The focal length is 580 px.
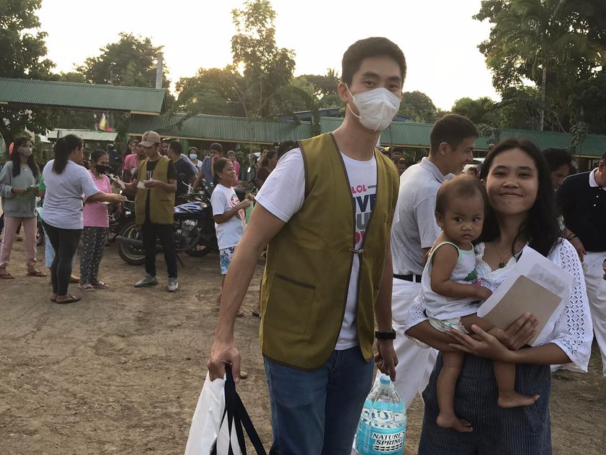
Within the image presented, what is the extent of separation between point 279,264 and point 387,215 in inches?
17.3

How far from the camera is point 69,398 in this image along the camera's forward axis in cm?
394

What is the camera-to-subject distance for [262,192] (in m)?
1.86

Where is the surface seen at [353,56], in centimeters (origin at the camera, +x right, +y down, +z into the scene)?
(18, -61, 207)

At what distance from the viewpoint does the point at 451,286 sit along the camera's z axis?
193 centimetres

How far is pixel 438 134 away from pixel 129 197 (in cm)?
756

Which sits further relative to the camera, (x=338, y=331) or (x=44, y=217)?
(x=44, y=217)

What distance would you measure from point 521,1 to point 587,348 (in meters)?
29.1

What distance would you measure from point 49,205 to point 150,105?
22063mm

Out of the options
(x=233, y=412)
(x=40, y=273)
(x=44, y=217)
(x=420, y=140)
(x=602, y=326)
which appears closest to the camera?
(x=233, y=412)

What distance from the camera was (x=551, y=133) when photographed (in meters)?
28.6

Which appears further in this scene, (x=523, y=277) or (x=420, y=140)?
(x=420, y=140)

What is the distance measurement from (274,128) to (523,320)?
1140 inches

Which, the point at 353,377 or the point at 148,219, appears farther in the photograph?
the point at 148,219

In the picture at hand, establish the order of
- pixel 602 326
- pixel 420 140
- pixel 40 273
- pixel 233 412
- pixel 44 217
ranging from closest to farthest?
1. pixel 233 412
2. pixel 602 326
3. pixel 44 217
4. pixel 40 273
5. pixel 420 140

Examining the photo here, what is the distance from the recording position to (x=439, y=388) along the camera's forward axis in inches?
78.7

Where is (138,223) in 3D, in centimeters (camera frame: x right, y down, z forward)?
(-191, -5, 682)

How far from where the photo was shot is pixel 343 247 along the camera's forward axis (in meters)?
1.90

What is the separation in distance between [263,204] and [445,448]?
1070 mm

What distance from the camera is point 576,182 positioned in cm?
467

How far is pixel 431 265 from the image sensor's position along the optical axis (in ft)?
6.61

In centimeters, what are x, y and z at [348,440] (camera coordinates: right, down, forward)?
(17, 78, 210)

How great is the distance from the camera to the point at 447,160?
3.21 m
